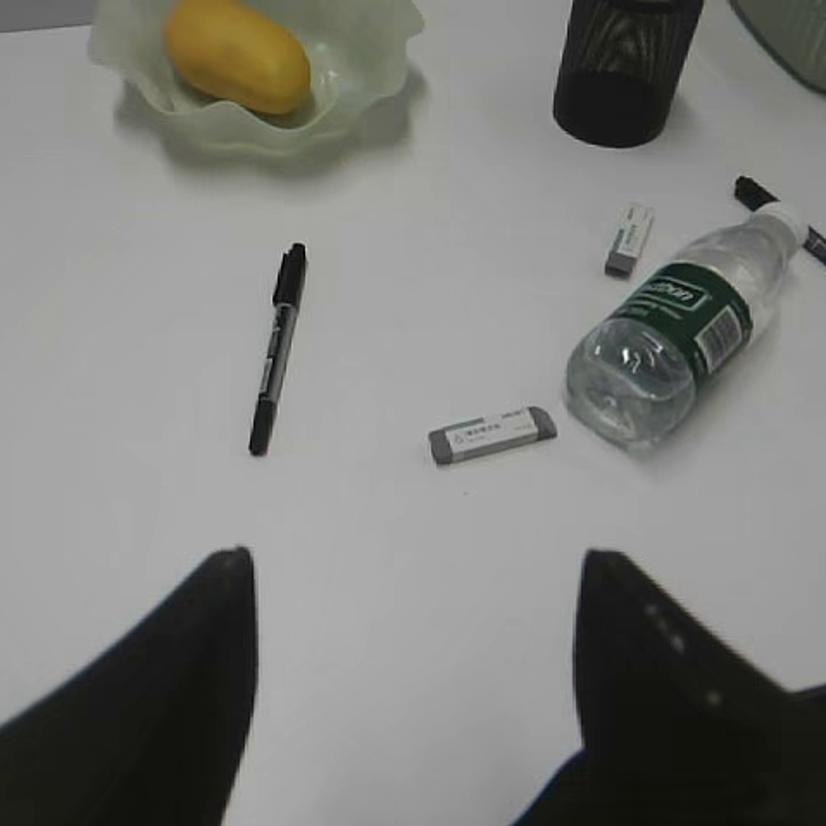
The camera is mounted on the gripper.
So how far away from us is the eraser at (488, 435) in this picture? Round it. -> 41 centimetres
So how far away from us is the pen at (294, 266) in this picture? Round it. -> 47 centimetres
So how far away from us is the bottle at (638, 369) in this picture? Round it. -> 39 centimetres
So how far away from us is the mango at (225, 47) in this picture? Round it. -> 53 centimetres
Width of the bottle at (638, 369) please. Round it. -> 5 centimetres
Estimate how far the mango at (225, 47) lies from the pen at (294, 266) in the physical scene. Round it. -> 16 centimetres
